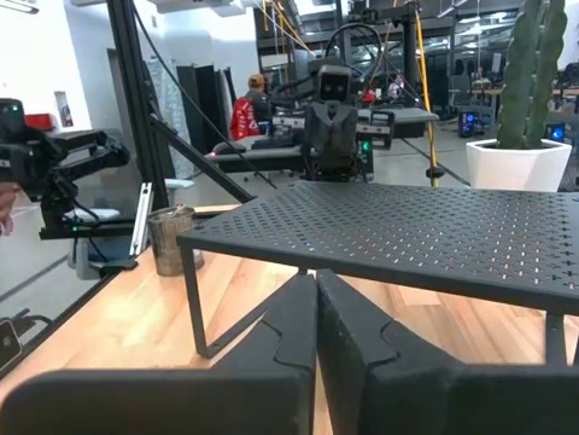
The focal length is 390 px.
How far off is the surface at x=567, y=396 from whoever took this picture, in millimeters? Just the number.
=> 36
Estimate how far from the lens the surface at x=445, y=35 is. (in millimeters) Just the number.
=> 4257
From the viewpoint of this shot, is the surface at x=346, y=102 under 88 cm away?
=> Yes.
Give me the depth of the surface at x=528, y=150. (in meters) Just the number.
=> 0.579
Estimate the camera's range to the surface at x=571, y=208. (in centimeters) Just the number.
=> 33.4
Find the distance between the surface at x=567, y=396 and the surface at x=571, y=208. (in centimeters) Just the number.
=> 36.7
